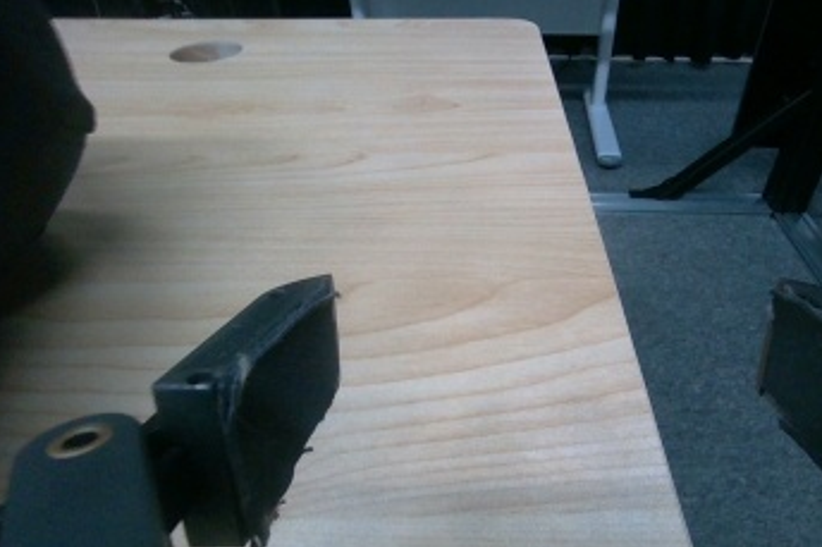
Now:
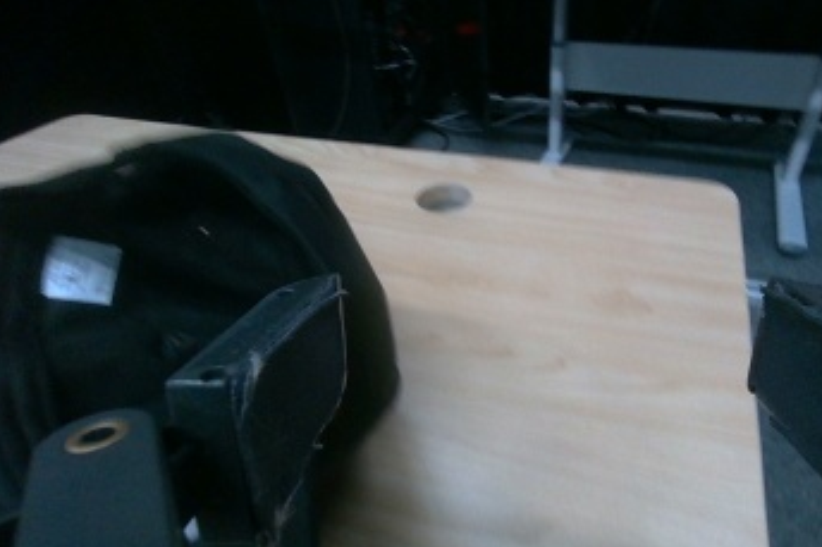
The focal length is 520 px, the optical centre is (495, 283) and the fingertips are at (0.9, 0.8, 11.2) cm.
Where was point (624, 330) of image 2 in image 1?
[431, 123]
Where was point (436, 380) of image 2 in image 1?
[197, 193]
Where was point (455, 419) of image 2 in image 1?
[225, 221]
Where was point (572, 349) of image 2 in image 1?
[372, 145]
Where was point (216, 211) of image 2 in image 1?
out of view
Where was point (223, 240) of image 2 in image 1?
out of view
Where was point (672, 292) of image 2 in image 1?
[480, 91]
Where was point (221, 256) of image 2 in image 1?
out of view
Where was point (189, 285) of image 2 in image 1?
out of view
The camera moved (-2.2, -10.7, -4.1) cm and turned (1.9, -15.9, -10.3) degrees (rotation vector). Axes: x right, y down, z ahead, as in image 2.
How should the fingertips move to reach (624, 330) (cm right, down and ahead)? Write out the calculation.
Same point in image 1: (431, 123)
Lens distortion: small
Without the rotation = (431, 123) rotated by (-1.9, 15.9, 10.3) degrees = (604, 144)
Parallax in y = 144 − 330 = -186 px
Pixels from centre = 144 − 283 = -139 px
Depth = (focal length × move down − pixels from centre × move ahead) / parallax = (520 × (-10.7) − (-139) × (-4.1)) / (-186) = (-5564 − 569.9) / (-186) = -6133.9 / (-186) = 33.0 cm
Right of the camera = (x − centre x) × depth / focal length = (624 − 495) × 33.0 / 520 = 8.2 cm
Down from the camera = (y − centre y) × depth / focal length = (330 − 283) × 33.0 / 520 = 3.0 cm
Offset = (right, down, depth) − fingertips = (8.2, 3.0, 33.0) − (0.9, 0.8, 11.2) = (7.3, 2.2, 21.8) cm
Between the fingers? no
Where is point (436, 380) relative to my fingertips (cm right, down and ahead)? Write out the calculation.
Same point in image 1: (197, 193)
Lens distortion: small
Without the rotation = (197, 193) rotated by (-1.9, 15.9, 10.3) degrees = (383, 185)
Parallax in y = 185 − 380 = -195 px
Pixels from centre = 185 − 283 = -98 px
Depth = (focal length × move down − pixels from centre × move ahead) / parallax = (520 × (-10.7) − (-98) × (-4.1)) / (-195) = (-5564 − 401.8) / (-195) = -5965.8 / (-195) = 30.6 cm
Right of the camera = (x − centre x) × depth / focal length = (436 − 495) × 30.6 / 520 = -3.5 cm
Down from the camera = (y − centre y) × depth / focal length = (380 − 283) × 30.6 / 520 = 5.7 cm
Offset = (right, down, depth) − fingertips = (-3.5, 5.7, 30.6) − (0.9, 0.8, 11.2) = (-4.4, 4.9, 19.4) cm
Between the fingers? no
